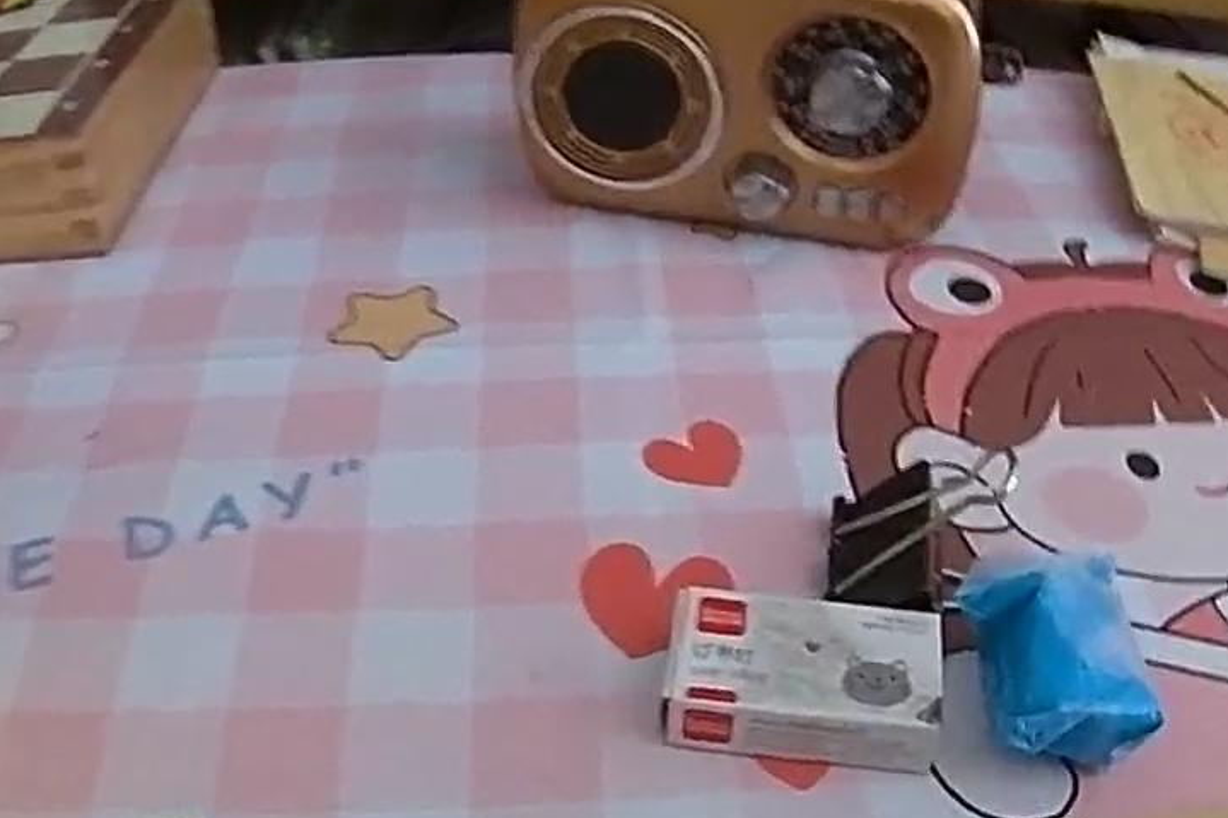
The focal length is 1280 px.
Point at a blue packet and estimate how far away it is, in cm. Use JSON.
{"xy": [1066, 675], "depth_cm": 23.8}
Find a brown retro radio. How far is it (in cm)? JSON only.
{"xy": [706, 74], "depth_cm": 34.5}
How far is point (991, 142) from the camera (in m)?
0.438
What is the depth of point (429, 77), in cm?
46.5
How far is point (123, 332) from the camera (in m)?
0.353
